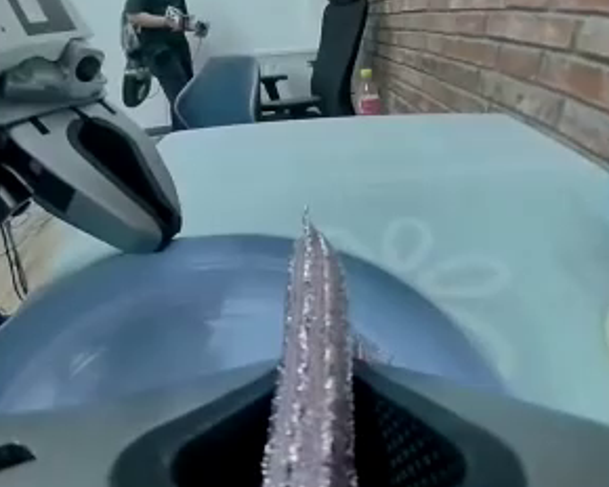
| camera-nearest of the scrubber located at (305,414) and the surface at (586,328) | the scrubber located at (305,414) |
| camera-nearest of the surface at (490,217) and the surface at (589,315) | the surface at (589,315) |
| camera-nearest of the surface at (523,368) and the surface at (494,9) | the surface at (523,368) |
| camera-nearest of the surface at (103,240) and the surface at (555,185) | the surface at (103,240) |
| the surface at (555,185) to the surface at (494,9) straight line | 41.2 cm |
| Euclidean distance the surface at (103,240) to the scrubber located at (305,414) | 14.9 cm |
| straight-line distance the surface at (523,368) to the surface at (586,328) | 5.4 cm |
